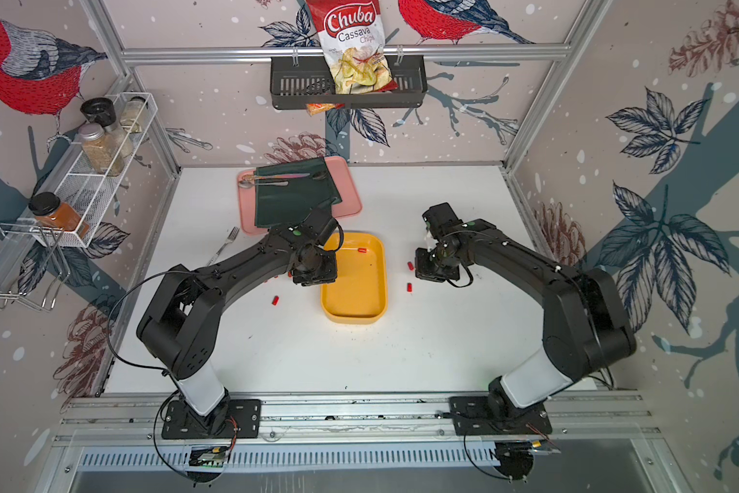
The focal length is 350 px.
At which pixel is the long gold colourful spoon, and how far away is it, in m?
(247, 175), 1.204 m
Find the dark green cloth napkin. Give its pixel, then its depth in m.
(273, 203), 1.122 m
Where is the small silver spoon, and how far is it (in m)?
(244, 183), 1.163 m
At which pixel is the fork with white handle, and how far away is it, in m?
(232, 236), 1.052 m
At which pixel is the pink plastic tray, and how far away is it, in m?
(350, 204), 1.111 m
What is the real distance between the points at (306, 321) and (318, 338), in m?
0.056
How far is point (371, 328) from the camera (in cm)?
87.4
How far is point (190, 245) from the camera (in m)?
1.035
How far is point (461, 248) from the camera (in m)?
0.669
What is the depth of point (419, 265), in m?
0.814
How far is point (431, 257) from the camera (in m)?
0.799
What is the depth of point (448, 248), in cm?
68.8
